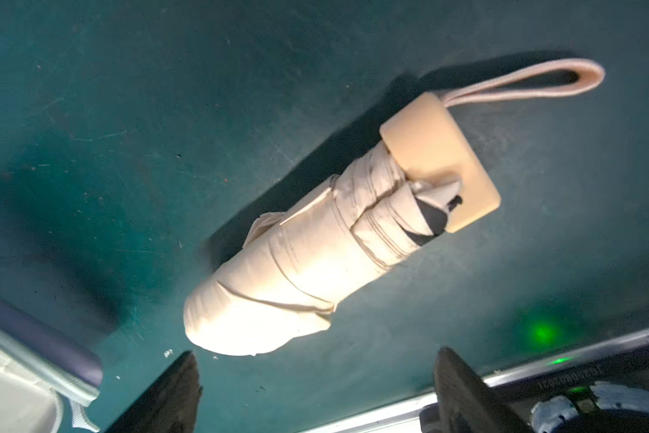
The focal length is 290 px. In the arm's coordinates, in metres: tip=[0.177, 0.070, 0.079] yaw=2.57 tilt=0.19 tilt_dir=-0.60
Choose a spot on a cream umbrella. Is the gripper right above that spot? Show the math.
Cream umbrella: pixel (312, 268)
Where the gripper would land: (325, 293)
Offset right in the picture ≈ -0.006 m
Offset up in the picture ≈ 0.011 m
Picture right, in the arm's axes = (cos(yaw), sin(yaw)) = (cos(2.57), sin(2.57)) = (-0.841, 0.541)
Picture up, in the arm's axes = (-sin(yaw), cos(yaw)) = (-0.541, -0.841)
Move = offset right × picture right + offset up × picture up = -0.006 × (-0.841, 0.541) + 0.011 × (-0.541, -0.841) = (-0.001, -0.012) m
New position = tip + move = (0.177, 0.070) + (-0.001, -0.012) = (0.176, 0.058) m
Length of the move = √((-0.001)² + (-0.012)²) = 0.012 m
Lined up (within 0.02 m)? 0.012 < 0.02, so yes
